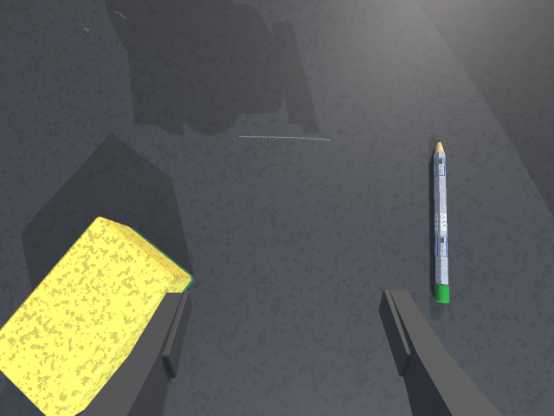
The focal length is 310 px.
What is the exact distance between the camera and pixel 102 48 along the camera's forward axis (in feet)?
0.813

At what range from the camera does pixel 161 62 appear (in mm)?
242

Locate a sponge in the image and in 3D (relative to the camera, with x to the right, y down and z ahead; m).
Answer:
(86,316), at (-0.097, 0.056, 0.161)

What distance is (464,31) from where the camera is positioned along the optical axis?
0.779 ft

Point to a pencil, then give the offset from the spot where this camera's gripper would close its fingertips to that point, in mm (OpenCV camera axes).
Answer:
(441, 226), offset (99, -27, 66)

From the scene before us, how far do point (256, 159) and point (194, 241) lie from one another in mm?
71

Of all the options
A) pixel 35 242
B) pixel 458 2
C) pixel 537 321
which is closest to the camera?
pixel 537 321

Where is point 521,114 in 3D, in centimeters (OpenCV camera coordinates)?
(17.1, -6.5, 22.0)

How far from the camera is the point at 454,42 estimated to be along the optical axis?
236 millimetres

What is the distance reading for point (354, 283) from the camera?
0.649 feet

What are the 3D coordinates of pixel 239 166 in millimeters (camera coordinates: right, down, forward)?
(-26, -29, 220)

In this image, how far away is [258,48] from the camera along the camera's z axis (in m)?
0.242

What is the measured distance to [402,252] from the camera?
0.660 feet

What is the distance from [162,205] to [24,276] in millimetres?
100

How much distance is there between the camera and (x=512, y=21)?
238mm

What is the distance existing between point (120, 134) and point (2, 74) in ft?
0.375

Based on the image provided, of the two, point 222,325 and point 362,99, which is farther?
point 362,99

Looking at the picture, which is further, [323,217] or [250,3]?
[250,3]

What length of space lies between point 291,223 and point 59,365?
14.6 centimetres
